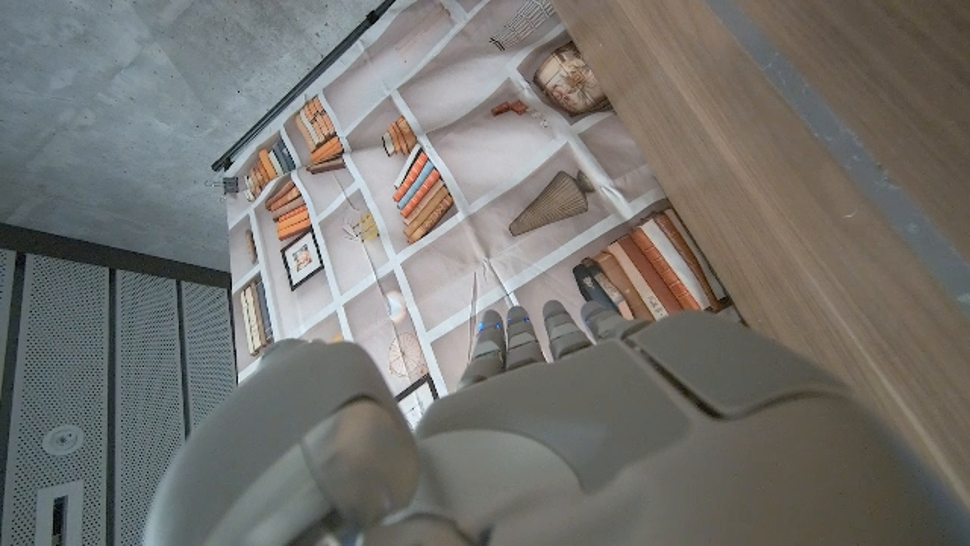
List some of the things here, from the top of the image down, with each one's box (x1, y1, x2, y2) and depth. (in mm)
- wooden panel: [553, 0, 970, 505], 256 mm
- printed bookshelf curtain: [229, 0, 724, 396], 600 mm
- perforated metal panel: [114, 271, 185, 544], 1090 mm
- perforated metal panel: [182, 282, 236, 428], 1300 mm

